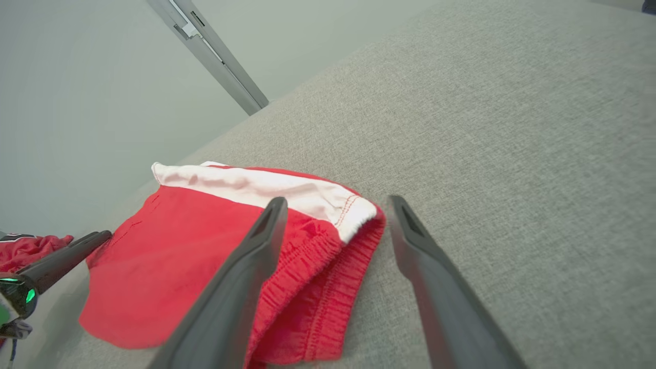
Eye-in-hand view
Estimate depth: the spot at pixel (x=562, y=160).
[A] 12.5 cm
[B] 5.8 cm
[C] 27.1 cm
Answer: A
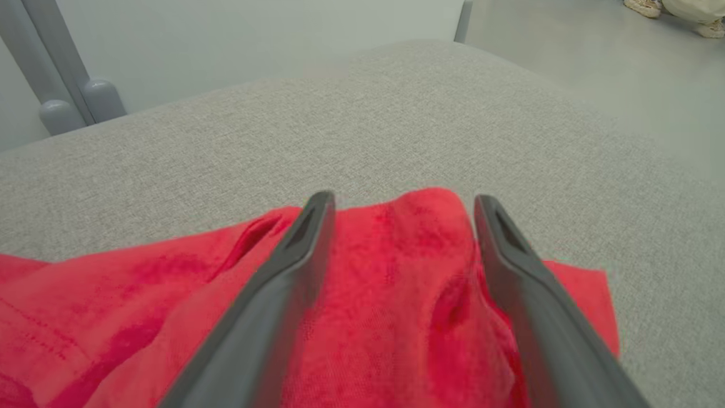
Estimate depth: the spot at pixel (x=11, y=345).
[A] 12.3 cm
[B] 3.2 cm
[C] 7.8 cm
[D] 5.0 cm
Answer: A
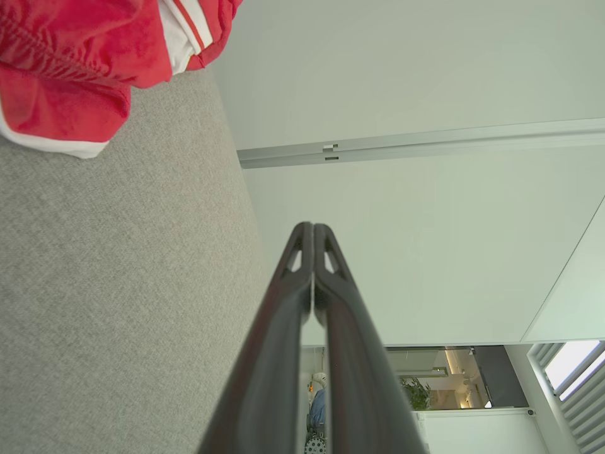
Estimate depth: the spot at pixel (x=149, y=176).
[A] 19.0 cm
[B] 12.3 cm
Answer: A
